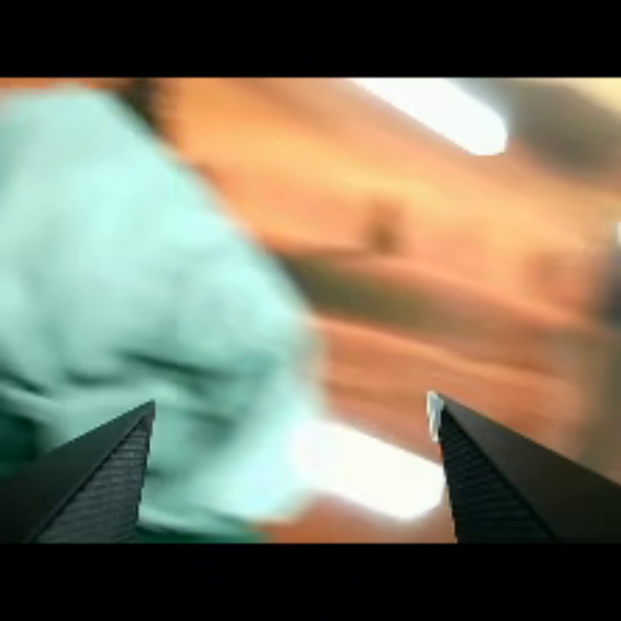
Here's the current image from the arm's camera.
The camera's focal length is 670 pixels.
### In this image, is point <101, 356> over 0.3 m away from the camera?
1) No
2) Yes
2)

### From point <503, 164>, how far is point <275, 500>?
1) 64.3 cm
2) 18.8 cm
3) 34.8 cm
3)

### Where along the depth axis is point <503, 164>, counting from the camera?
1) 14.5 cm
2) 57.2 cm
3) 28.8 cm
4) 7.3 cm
2)

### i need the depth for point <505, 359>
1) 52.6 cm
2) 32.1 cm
1)

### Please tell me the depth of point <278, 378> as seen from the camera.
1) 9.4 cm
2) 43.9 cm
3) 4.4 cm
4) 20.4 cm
2)

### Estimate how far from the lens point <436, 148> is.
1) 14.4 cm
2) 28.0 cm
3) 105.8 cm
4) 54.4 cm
4)

